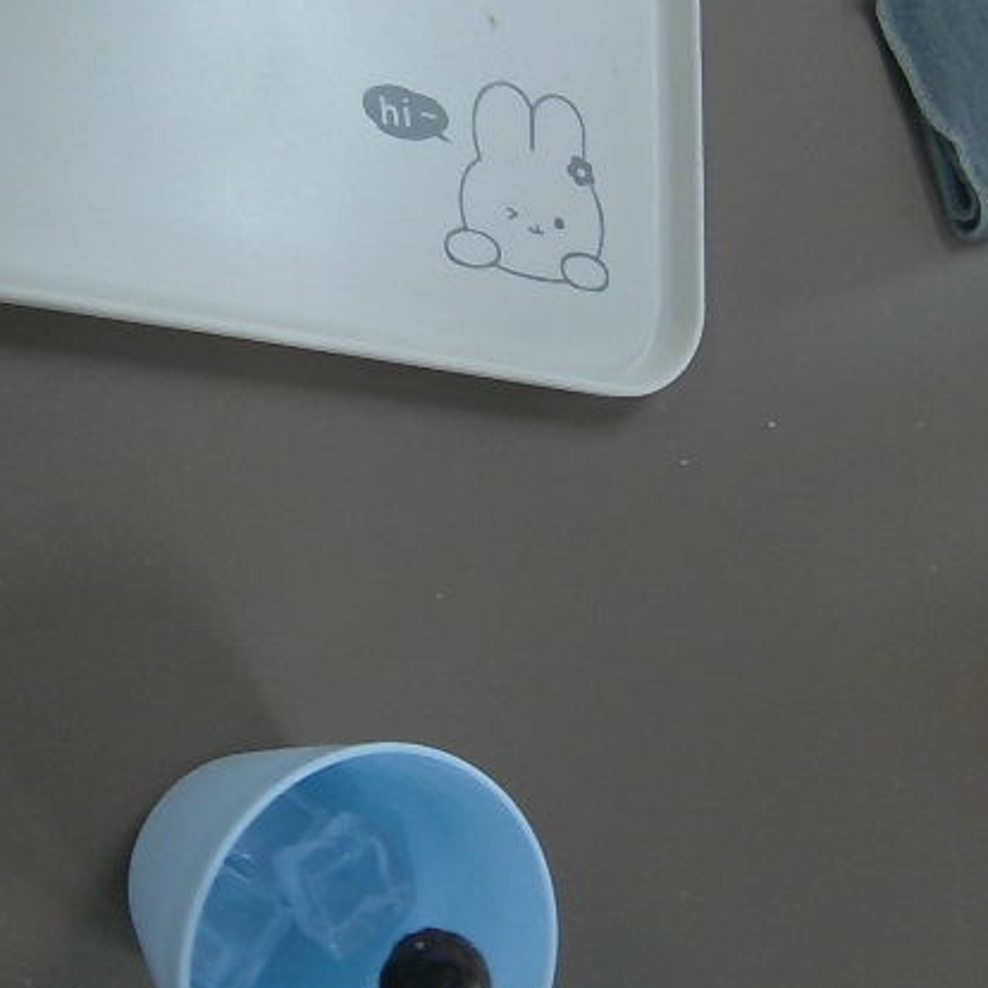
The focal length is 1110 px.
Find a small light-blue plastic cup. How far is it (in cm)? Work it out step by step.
Position in the image: (468, 841)
Edge pixels: (133, 911), (548, 870)
Size in the image = sqrt((548 - 133)^2 + (911 - 870)^2) = 417 px
Actual size: about 8.7 cm
Distance from the camera = focal length * actual size / size in the image = 1110 * 8.7 / 417 = 23.2 cm
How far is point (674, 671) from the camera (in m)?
0.346
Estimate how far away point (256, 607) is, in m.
0.290
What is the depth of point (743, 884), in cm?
34.7
